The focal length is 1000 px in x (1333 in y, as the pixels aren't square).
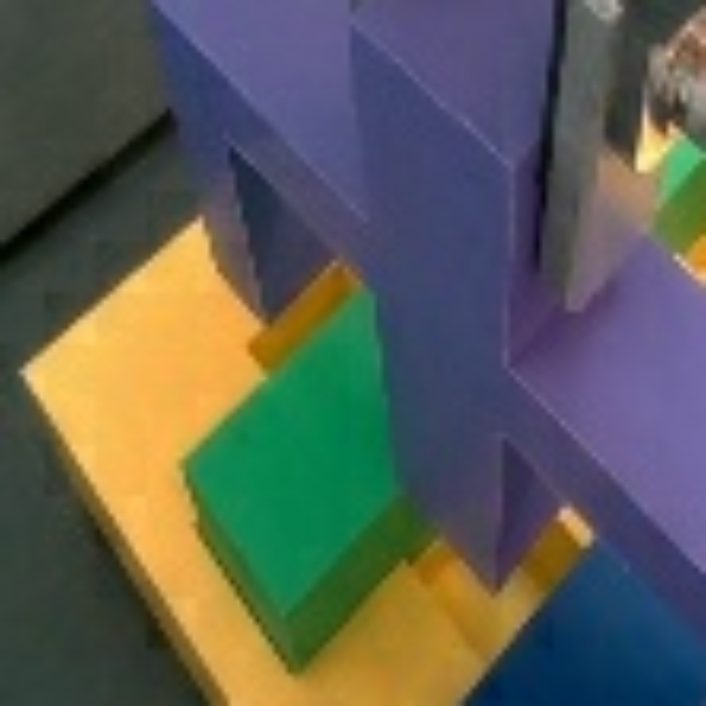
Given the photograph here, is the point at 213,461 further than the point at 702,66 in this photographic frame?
Yes

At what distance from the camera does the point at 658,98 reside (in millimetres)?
115

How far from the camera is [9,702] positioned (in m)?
0.288

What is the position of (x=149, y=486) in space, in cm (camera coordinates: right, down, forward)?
(-5.0, 2.5, 25.3)

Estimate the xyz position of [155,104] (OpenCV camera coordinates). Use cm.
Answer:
(-7.1, -6.8, 36.9)

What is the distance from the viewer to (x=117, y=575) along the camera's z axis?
0.302 metres

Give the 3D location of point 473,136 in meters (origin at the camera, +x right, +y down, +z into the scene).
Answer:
(0.016, -0.022, 0.134)

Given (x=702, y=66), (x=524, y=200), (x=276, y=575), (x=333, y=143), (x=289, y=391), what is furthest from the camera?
(x=289, y=391)

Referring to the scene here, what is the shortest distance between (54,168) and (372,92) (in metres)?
0.232

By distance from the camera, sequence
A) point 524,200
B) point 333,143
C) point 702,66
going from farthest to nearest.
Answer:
point 333,143, point 524,200, point 702,66

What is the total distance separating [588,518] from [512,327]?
1.15 inches

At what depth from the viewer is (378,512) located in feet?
0.711

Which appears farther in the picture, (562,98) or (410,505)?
(410,505)

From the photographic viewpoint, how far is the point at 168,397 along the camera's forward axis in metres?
0.264

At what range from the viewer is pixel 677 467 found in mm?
149

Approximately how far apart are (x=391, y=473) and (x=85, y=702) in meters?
0.119

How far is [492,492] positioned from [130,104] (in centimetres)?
22.4

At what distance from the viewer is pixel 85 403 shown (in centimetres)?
26.5

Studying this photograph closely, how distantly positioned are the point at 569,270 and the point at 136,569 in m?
0.155

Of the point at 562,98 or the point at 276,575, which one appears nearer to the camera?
the point at 562,98

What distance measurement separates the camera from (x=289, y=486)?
0.218 meters

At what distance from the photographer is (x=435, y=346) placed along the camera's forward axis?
0.176m
